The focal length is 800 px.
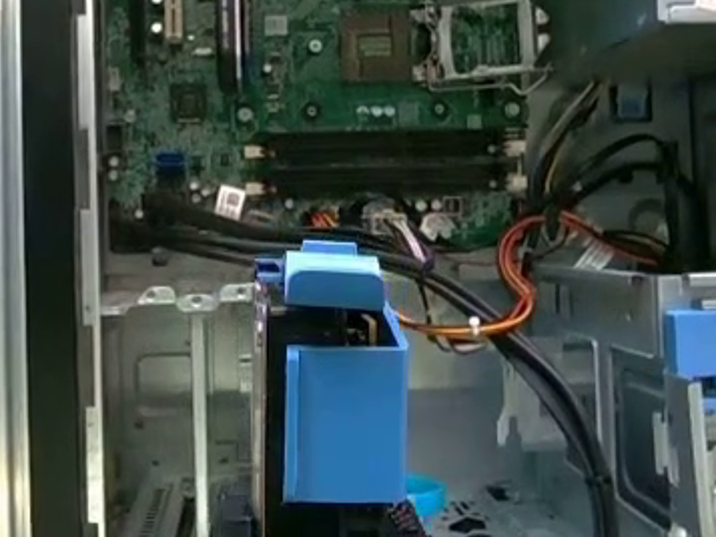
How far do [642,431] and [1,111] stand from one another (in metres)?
0.377

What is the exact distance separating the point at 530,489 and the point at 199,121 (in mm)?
291

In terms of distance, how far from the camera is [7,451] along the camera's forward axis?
45.0 cm

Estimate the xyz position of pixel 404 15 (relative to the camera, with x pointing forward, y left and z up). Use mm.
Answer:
(459, -27, 148)

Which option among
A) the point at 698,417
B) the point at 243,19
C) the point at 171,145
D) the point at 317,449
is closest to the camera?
the point at 317,449

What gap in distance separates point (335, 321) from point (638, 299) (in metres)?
0.247

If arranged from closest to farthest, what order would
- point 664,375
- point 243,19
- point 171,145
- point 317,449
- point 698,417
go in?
point 317,449 → point 698,417 → point 664,375 → point 243,19 → point 171,145

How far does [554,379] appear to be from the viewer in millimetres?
377

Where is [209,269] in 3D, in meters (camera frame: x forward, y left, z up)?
(0.454, 0.086, 0.000)

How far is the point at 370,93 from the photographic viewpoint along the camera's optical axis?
459 millimetres

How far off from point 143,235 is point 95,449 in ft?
0.455

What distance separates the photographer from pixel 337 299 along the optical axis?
13.4cm

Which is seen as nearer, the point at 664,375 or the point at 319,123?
the point at 664,375

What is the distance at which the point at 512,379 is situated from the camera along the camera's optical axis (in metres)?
0.433

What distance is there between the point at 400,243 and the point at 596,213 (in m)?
0.139

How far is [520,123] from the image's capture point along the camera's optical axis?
0.475 metres

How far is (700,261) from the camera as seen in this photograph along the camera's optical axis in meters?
0.486

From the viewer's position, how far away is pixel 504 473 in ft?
1.631

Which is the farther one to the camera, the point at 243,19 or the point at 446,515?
the point at 446,515

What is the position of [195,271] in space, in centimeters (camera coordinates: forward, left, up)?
(45.6, 9.5, -0.2)

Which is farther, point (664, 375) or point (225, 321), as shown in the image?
point (225, 321)

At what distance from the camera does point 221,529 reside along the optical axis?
0.137m

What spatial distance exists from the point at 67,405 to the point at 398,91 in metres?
0.266
